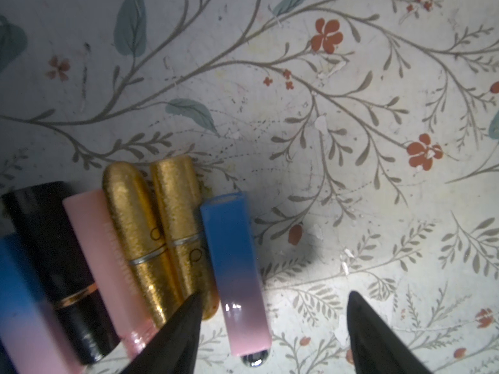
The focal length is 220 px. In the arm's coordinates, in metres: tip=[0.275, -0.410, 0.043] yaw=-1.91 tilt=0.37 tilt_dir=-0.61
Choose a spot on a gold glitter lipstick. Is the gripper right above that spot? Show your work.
Gold glitter lipstick: at (174, 178)
Where the gripper would land: (268, 274)
Error right in the picture ~ -0.041 m
Error up in the picture ~ 0.051 m
Picture right, in the arm's axes = (cos(yaw), sin(yaw)) = (cos(-1.91), sin(-1.91)) = (-0.333, -0.943)
Picture up, in the arm's axes = (-sin(yaw), cos(yaw)) = (0.943, -0.333)
Move = error right * picture right + error up * picture up = -0.041 * (-0.333, -0.943) + 0.051 * (0.943, -0.333) = (0.062, 0.022) m
New position = tip + move = (0.275, -0.410) + (0.062, 0.022) = (0.337, -0.388) m
Length of the move = sqrt(0.062**2 + 0.022**2) = 0.066 m
Lined up (within 0.02 m)? 0.066 >= 0.02, so no
